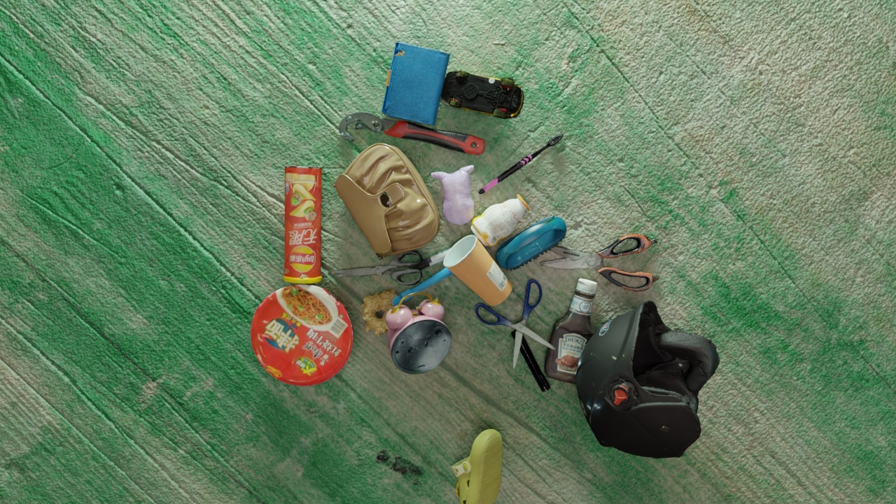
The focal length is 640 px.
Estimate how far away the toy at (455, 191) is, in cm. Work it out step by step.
Edge pixels: (461, 167), (461, 225)
Real size across the line of sight ≈ 10.8 cm
Apparent size = 225 − 167 = 58 px
Depth = focal length × real size ÷ apparent size = 640 × 10.8 ÷ 58 = 119.2 cm
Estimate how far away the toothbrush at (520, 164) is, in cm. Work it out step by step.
Edge pixels: (478, 193), (562, 135)
Real size across the line of sight ≈ 19.0 cm
Apparent size = √((562 − 478)² + (193 − 135)²) = 102 px
Depth = focal length × real size ÷ apparent size = 640 × 19.0 ÷ 102 = 119.2 cm
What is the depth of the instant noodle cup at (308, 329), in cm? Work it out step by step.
Edge pixels: (250, 335), (353, 335)
Real size across the line of sight ≈ 19.5 cm
Apparent size = 353 − 250 = 103 px
Depth = focal length × real size ÷ apparent size = 640 × 19.5 ÷ 103 = 121.2 cm
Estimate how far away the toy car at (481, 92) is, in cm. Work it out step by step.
Edge pixels: (443, 84), (523, 103)
Real size across the line of sight ≈ 14.9 cm
Apparent size = √((523 − 443)² + (103 − 84)²) = 82 px
Depth = focal length × real size ÷ apparent size = 640 × 14.9 ÷ 82 = 116.3 cm
